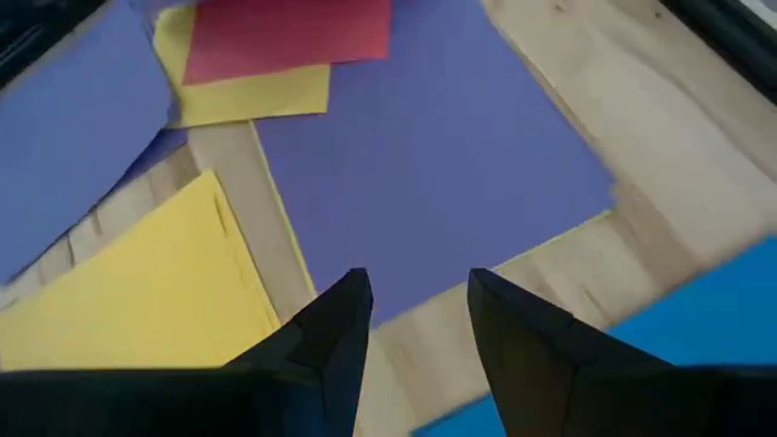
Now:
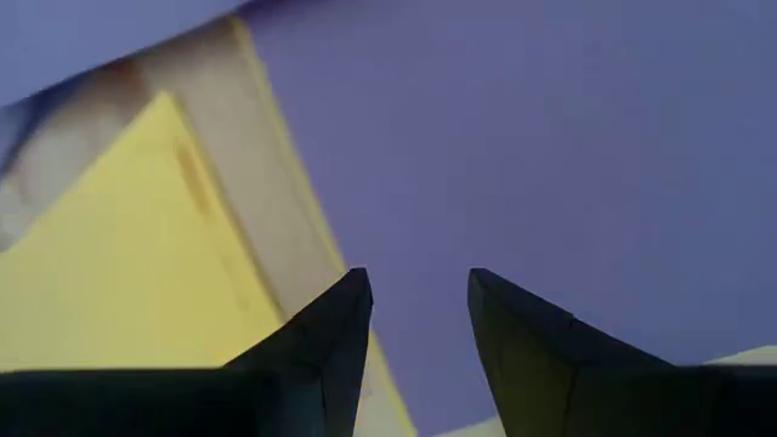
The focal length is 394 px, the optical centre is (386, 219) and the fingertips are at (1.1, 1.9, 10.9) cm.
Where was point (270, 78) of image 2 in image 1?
[268, 161]
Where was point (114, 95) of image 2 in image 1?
[176, 170]
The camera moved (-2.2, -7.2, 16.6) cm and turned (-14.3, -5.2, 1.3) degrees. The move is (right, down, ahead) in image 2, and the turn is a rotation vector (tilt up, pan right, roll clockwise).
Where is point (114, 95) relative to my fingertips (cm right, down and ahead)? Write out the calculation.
Match in image 1: (176, 170)
Lens distortion: small
With the camera's turn undone = (176, 170) rotated by (14.3, 5.2, -1.3) degrees = (207, 74)
Shift in x = 207 - 114 = 93 px
Pixels from centre = 207 - 386 = -179 px
Depth = (focal length * move right - pixels from centre * move ahead) / shift = (394 * (-2.2) - (-179) * 16.6) / 93 = (-866.8 - (-2971.4)) / 93 = 2104.6 / 93 = 22.6 cm
Right of the camera ≈ -15.8 cm
Down from the camera ≈ -7.2 cm
From the fingertips = (right, down, depth) - fingertips = (-15.8, -7.2, 22.6) - (1.1, 1.9, 10.9) = (-16.9, -9.1, 11.7) cm
Between the fingers? no
